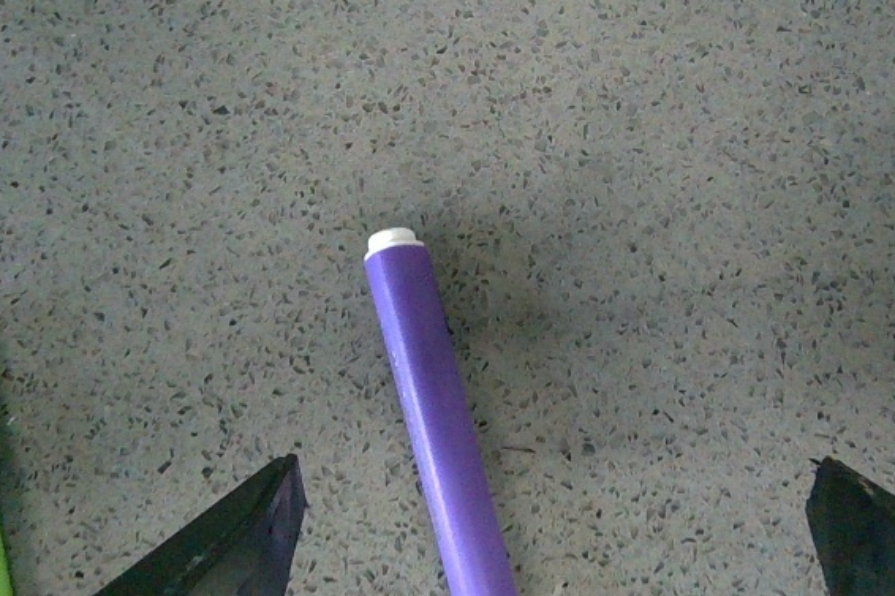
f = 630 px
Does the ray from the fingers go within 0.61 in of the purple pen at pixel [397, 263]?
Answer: No
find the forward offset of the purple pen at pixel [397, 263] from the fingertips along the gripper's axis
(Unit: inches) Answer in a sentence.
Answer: Depth-wise, along the approach, the purple pen at pixel [397, 263] lies in front of the fingers by 2.5 in.
